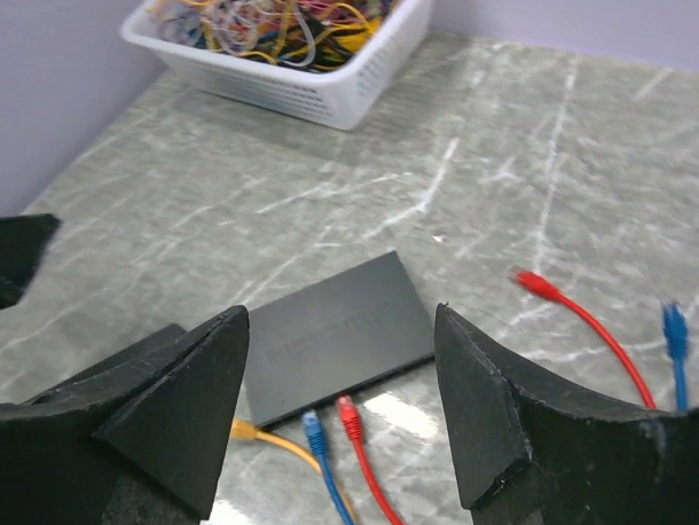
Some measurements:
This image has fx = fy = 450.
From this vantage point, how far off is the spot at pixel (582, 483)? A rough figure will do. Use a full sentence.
The spot at pixel (582, 483) is at a depth of 6cm.
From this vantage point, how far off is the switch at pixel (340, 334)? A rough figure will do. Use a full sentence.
The switch at pixel (340, 334) is at a depth of 37cm.
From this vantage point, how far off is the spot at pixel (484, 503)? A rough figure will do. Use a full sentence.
The spot at pixel (484, 503) is at a depth of 9cm.
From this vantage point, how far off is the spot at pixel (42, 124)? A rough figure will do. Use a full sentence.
The spot at pixel (42, 124) is at a depth of 61cm.
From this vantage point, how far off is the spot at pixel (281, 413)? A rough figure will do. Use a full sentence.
The spot at pixel (281, 413) is at a depth of 35cm.
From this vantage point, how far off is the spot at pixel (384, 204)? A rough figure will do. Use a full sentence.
The spot at pixel (384, 204) is at a depth of 46cm.
